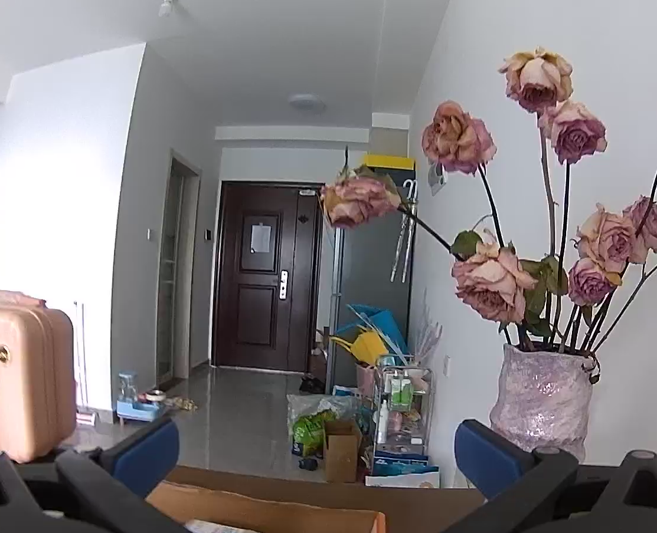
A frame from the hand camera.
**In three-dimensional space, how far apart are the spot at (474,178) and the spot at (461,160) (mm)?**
1278 mm

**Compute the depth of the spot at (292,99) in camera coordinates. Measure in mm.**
3779 mm

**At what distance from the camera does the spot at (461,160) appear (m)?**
0.398 m

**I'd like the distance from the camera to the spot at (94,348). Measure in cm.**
259.8 cm

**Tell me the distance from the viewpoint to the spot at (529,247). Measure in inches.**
40.8 in

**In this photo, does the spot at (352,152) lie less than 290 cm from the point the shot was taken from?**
no

